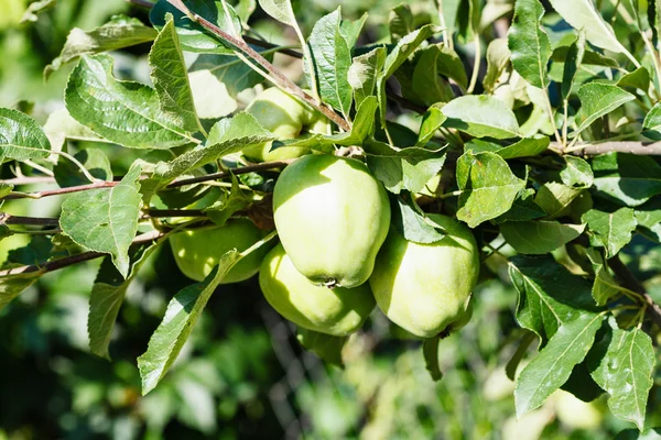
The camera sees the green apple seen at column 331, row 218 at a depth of 633 millimeters.
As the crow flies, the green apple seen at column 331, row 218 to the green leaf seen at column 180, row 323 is 101 millimeters.
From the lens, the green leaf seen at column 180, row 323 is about 631 millimeters away.
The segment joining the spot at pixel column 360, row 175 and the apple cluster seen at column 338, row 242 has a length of 40 millimeters.
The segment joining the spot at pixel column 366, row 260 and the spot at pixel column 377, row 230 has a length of 19 millimeters.
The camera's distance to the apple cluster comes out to 634 millimeters.
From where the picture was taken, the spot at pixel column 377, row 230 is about 644 millimeters away.
